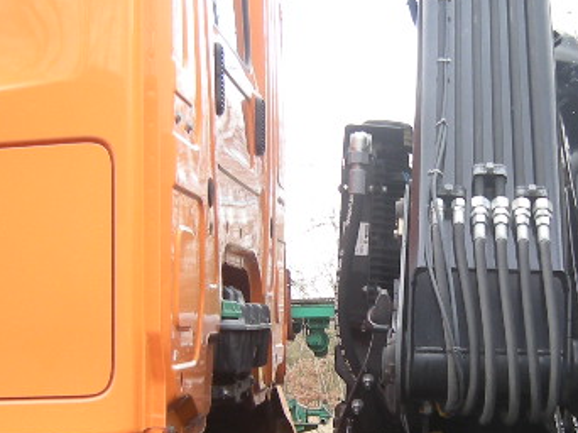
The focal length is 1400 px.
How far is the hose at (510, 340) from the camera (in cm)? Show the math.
Edge pixels: (507, 239), (511, 424)
Real size ≈ 35.2 cm
Size in pixels = √((511 − 507)² + (424 − 239)²) = 185 px
Distance from the camera = focal length × real size / size in pixels = 1400 × 35.2 / 185 = 266.4 cm
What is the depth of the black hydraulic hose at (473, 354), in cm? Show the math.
Edge pixels: (459, 213), (473, 401)
Real size ≈ 35.7 cm
Size in pixels = √((473 − 459)² + (401 − 213)²) = 189 px
Distance from the camera = focal length × real size / size in pixels = 1400 × 35.7 / 189 = 264.4 cm
